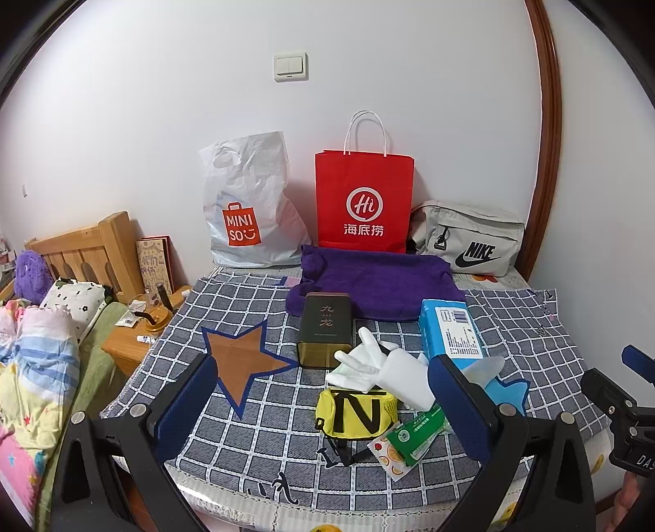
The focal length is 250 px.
A person stands in front of the camera, facing it. Which of their hands, left or right, is nearer to the blue tissue pack?
left
Suppose the lens faces north horizontally: is the blue tissue pack more to the west or east of the image centre?
east
Treated as a south-up map, would the yellow pouch lie to the south of the blue tissue pack?
no
